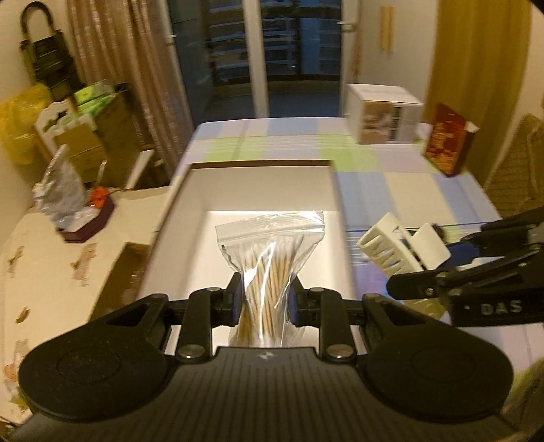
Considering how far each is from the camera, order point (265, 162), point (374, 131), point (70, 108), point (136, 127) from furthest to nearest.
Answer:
point (136, 127) → point (70, 108) → point (374, 131) → point (265, 162)

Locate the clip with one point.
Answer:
(401, 247)

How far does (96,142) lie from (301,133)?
0.794 meters

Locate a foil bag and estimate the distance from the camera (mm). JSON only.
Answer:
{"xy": [61, 190], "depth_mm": 694}

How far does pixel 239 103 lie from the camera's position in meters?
1.749

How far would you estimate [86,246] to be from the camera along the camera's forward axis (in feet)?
2.458

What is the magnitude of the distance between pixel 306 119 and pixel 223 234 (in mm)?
602

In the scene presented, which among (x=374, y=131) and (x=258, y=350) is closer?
(x=258, y=350)

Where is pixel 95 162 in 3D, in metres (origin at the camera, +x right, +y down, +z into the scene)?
(-0.722, -0.257, 0.823)

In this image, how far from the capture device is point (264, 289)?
134 millimetres

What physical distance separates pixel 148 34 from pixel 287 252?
1.475 meters

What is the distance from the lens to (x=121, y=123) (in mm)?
1023

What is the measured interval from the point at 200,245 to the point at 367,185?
338mm

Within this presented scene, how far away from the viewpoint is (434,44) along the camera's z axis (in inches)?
19.11

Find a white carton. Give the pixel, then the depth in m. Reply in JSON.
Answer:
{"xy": [382, 116], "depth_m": 0.524}

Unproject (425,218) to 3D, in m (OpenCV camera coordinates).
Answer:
(0.292, -0.015, 0.429)

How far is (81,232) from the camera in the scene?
0.737m

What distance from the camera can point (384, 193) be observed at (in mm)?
471

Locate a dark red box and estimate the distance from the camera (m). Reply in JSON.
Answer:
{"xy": [447, 139], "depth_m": 0.462}

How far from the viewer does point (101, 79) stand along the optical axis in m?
1.003

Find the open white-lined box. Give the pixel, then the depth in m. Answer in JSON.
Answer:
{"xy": [261, 185], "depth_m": 0.385}

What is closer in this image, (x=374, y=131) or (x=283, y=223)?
(x=283, y=223)
